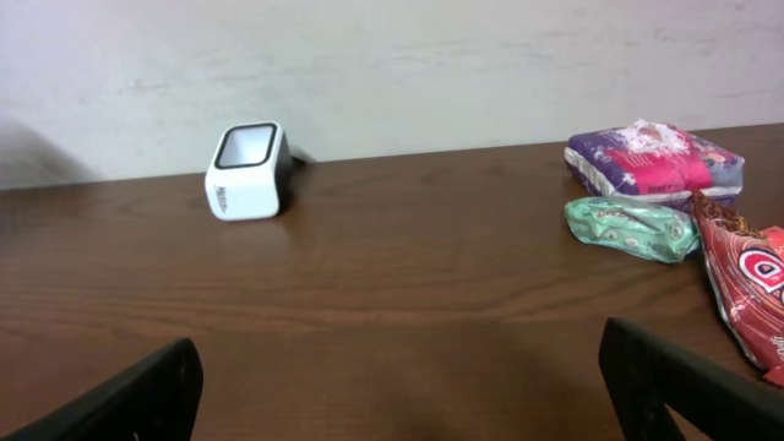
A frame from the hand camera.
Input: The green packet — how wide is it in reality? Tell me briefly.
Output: Around 4.7 centimeters across.
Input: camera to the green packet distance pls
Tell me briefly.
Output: Somewhere near 34.9 centimeters.
